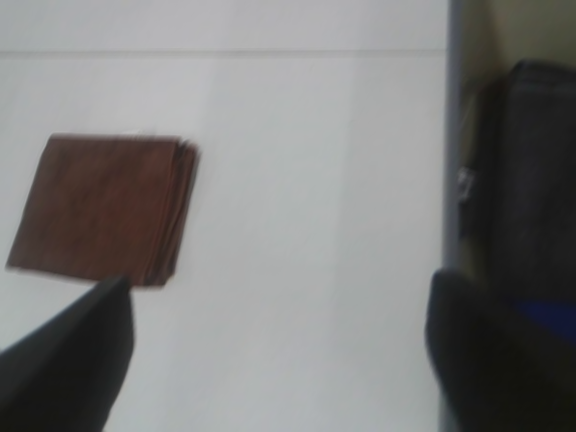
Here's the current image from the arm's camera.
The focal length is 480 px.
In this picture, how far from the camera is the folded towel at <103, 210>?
48.5 cm

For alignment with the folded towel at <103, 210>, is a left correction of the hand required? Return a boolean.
true

